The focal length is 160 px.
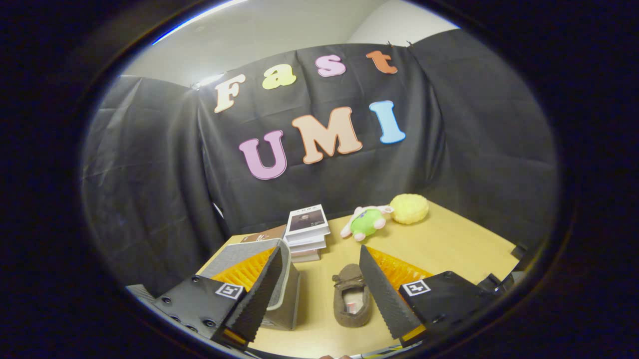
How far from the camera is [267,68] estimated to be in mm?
904

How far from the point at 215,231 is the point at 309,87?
1312mm

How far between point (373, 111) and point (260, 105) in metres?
0.777

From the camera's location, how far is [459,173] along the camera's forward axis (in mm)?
885

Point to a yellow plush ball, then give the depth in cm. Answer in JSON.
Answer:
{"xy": [409, 208], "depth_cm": 61.2}

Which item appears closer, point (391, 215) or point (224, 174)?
point (391, 215)

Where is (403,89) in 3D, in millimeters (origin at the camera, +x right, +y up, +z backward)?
(579, 810, -883)

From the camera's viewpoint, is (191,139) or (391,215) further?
(191,139)

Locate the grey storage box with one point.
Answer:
(287,279)

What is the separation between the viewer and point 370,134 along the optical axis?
0.965 meters

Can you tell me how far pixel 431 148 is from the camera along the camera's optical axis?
91.5 centimetres

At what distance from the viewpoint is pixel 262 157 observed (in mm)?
1023

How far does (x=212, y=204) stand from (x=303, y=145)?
81.5 centimetres

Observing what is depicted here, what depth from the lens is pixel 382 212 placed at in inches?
25.57

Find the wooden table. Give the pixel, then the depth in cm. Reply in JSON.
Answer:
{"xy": [449, 244], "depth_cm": 39.9}

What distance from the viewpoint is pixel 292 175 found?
104.0 cm

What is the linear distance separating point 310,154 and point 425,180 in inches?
31.55

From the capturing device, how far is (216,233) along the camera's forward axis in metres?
0.925

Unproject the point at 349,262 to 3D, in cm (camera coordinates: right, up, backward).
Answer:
(8.6, -30.0, -49.8)

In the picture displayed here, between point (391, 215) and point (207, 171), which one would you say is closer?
point (391, 215)
